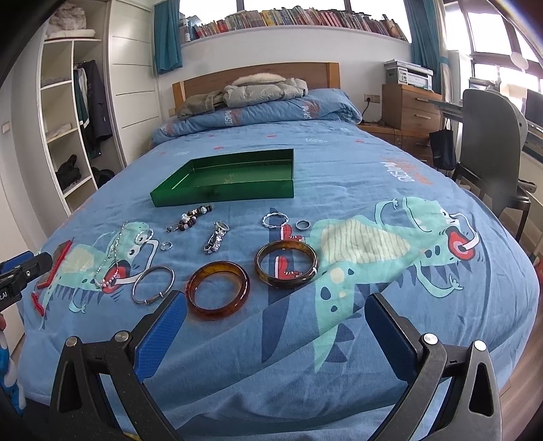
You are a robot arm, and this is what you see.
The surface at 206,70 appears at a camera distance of 1.450m.
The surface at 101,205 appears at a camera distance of 0.491m.
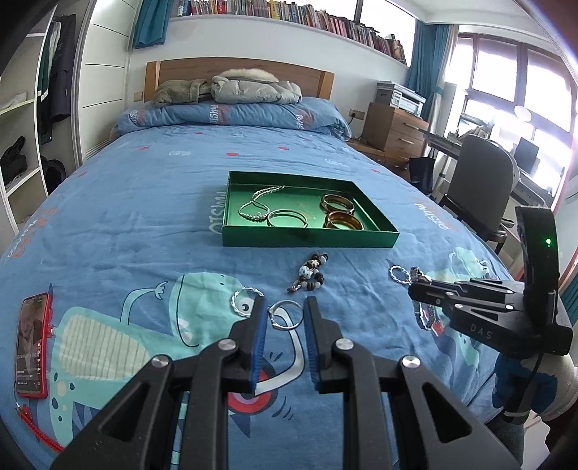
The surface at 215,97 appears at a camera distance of 1.066m.
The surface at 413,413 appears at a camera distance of 0.043m.
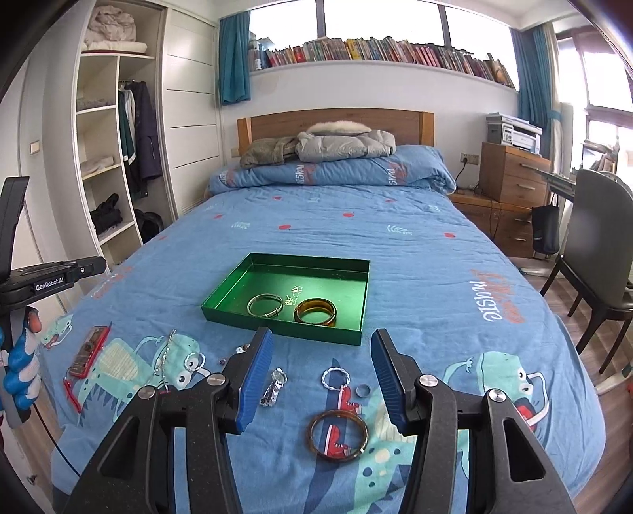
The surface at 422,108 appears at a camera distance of 1.458m.
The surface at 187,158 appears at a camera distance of 1.458m.
